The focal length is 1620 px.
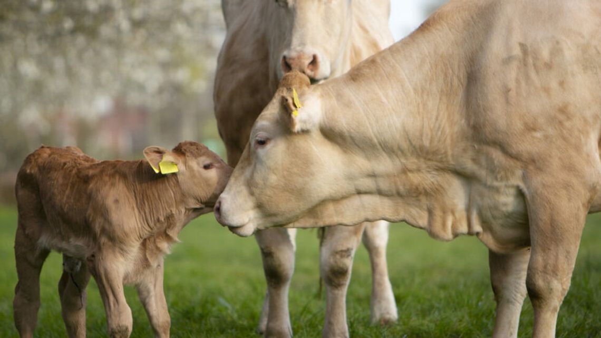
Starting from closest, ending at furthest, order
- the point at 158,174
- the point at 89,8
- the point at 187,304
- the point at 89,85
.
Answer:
the point at 158,174, the point at 187,304, the point at 89,8, the point at 89,85

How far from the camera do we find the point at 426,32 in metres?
8.80

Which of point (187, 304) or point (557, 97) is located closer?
point (557, 97)

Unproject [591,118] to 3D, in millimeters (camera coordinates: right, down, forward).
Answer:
(1424, -245, 7930)

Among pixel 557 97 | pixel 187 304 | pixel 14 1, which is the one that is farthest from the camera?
pixel 14 1

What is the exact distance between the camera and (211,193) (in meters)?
9.41

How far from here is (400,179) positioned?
855cm

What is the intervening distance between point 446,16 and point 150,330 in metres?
3.85

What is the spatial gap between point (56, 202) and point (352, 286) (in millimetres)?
6920

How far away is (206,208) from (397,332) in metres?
1.92

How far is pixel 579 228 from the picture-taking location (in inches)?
310

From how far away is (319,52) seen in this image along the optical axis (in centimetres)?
964

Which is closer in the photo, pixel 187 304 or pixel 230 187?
pixel 230 187

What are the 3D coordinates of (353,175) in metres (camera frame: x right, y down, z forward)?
(0.28, 0.04, 8.49)

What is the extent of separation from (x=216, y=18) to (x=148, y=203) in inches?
862

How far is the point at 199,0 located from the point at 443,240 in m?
22.5

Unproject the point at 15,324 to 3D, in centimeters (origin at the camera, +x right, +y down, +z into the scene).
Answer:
(-178, 97, 1012)

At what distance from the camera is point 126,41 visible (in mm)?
29906

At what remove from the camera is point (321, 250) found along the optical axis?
36.6ft

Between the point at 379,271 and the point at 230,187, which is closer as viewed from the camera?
the point at 230,187

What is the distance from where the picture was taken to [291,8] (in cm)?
1014

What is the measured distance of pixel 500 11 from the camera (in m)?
8.48

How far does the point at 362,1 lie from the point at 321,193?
487 centimetres
